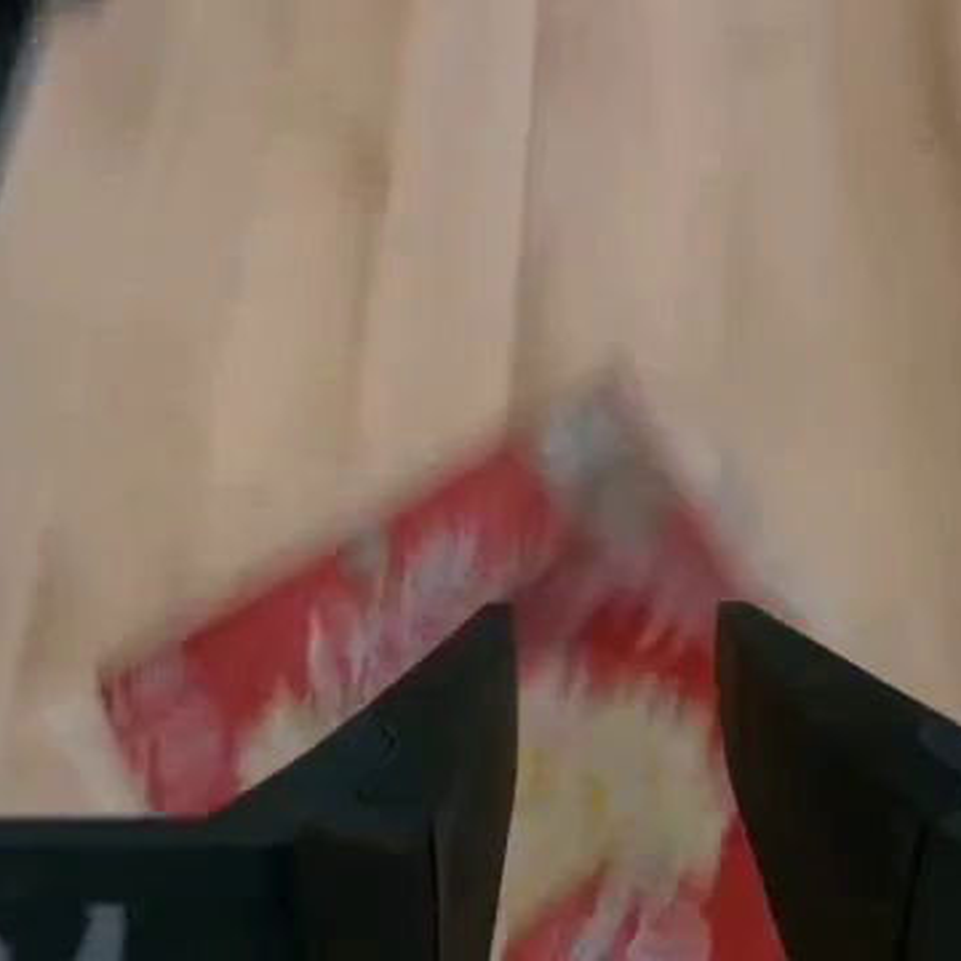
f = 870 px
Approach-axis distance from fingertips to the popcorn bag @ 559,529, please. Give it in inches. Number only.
4.7
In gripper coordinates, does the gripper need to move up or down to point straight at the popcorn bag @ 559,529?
down
